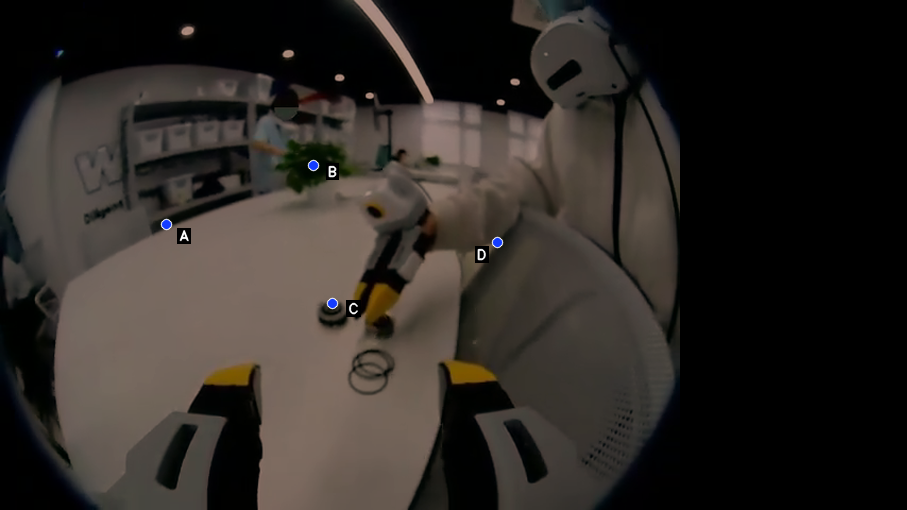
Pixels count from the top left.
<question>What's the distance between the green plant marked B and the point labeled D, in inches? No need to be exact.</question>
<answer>30 inches.</answer>
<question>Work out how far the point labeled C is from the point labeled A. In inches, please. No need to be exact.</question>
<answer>102 inches.</answer>
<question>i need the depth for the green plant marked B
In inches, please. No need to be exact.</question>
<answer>34 inches.</answer>
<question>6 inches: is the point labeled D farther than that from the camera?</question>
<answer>Yep.</answer>
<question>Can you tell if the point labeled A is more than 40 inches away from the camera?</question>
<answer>Yep.</answer>
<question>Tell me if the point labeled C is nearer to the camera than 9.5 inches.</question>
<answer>Nope.</answer>
